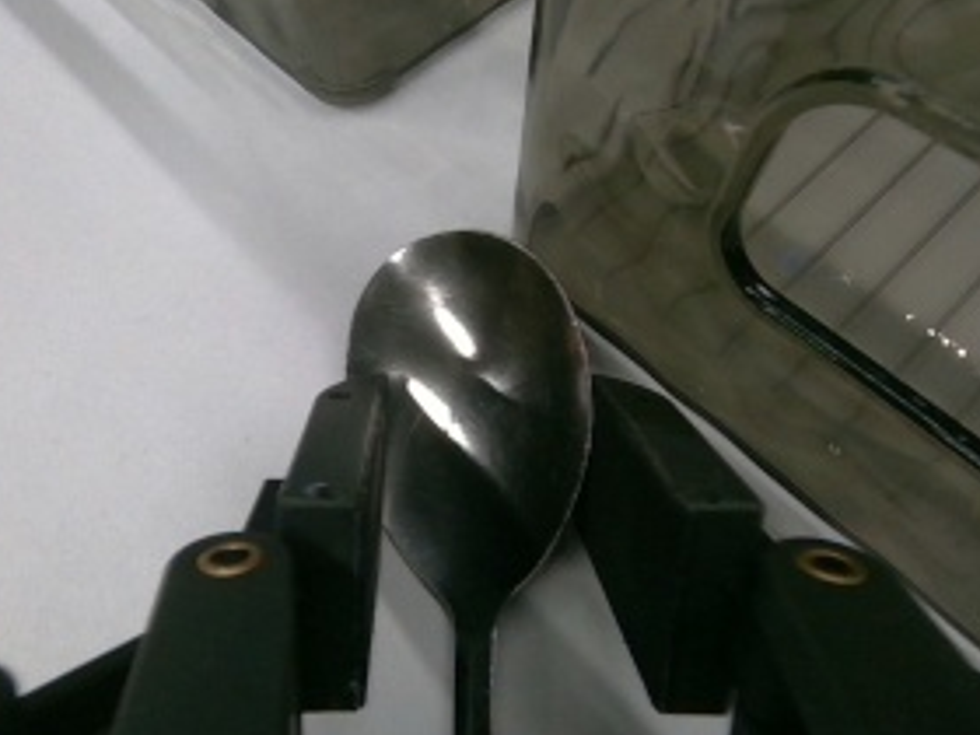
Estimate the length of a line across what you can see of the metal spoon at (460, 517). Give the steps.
True size ≈ 2.2 cm
Edge pixels: (391, 534), (575, 491)
Size in pixels = √((575 - 391)² + (534 - 491)²) = 189 px
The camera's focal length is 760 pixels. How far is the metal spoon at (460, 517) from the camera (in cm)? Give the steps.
Distance from the camera = focal length × true size / size in pixels = 760 × 2.2 / 189 = 8.8 cm
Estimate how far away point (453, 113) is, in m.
0.144
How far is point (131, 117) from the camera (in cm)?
14.6
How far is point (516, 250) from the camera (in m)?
0.092
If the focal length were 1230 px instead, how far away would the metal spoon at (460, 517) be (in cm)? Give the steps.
Distance from the camera = focal length × true size / size in pixels = 1230 × 2.2 / 189 = 14.3 cm
